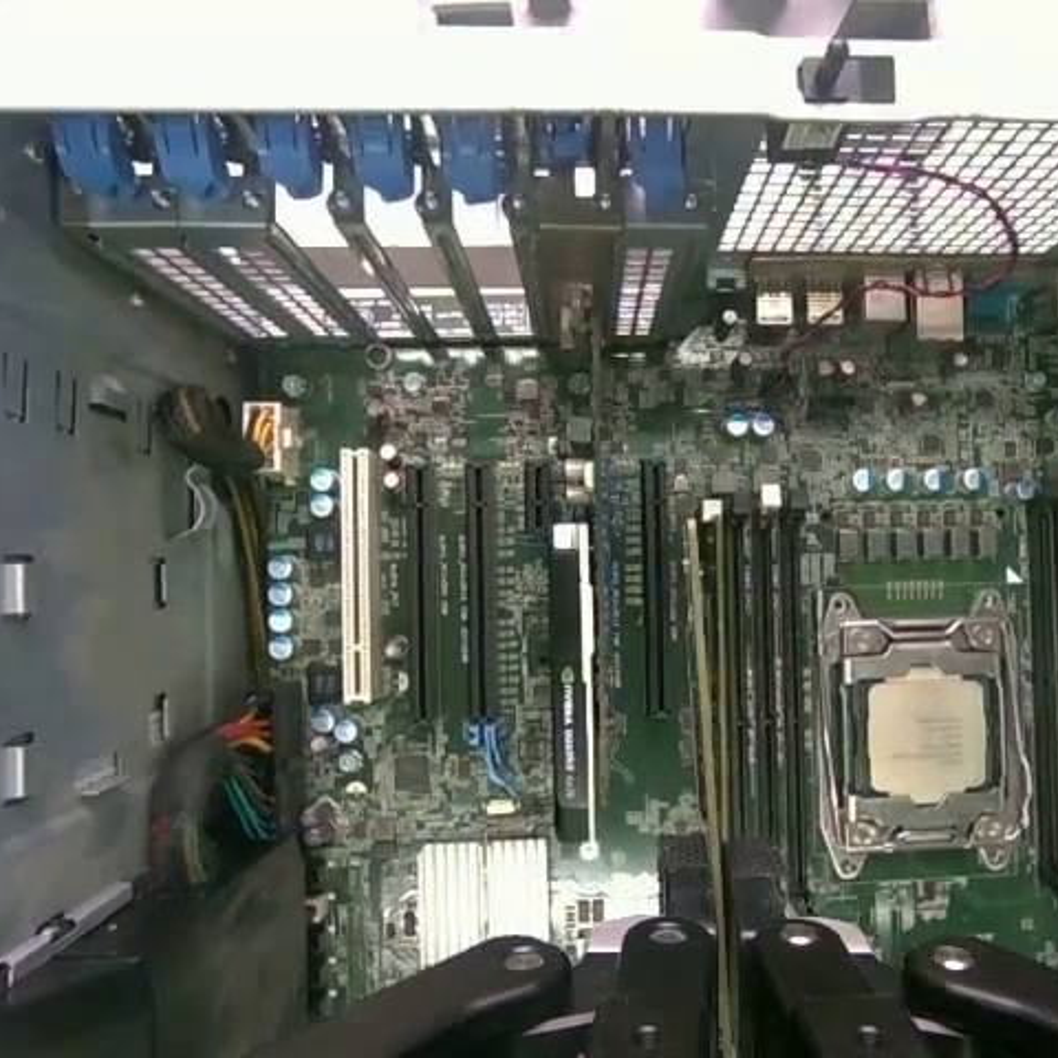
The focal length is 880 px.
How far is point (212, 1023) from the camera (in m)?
0.214
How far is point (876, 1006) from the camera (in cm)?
9.4
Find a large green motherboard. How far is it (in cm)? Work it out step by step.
Pixel: (851, 468)
Edges: (307, 690), (1030, 657)
Apparent span = sqrt((1030 - 307)**2 + (690 - 657)**2) = 724 px
Actual span ~ 25.9 cm
Distance from the camera = focal length * actual span / apparent span = 880 * 25.9 / 724 = 31.5 cm
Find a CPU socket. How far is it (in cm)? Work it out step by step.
Pixel: (920, 739)
Edges: (913, 619), (928, 848)
Apparent span = sqrt((928 - 913)**2 + (848 - 619)**2) = 229 px
Actual span ~ 8.2 cm
Distance from the camera = focal length * actual span / apparent span = 880 * 8.2 / 229 = 31.5 cm
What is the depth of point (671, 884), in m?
0.146
